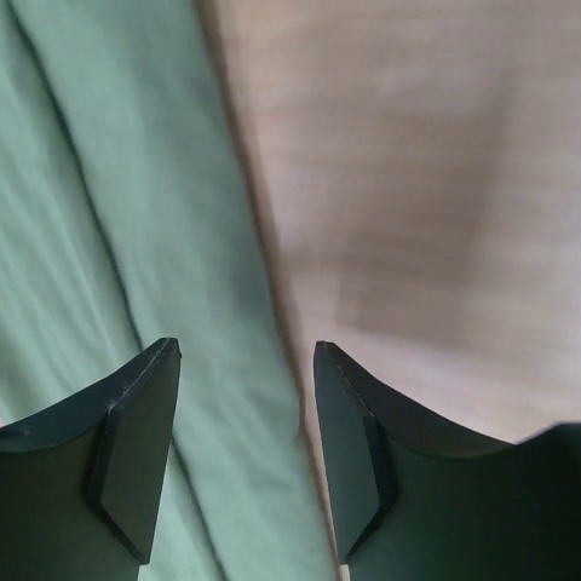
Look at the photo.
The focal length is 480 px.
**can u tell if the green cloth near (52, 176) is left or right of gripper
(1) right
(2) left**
(2)

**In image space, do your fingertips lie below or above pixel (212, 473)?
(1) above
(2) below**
(1)

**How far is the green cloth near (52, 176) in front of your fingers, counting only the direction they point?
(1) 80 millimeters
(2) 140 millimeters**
(1)

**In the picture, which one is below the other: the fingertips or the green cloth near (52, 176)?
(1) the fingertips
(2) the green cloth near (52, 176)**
(1)

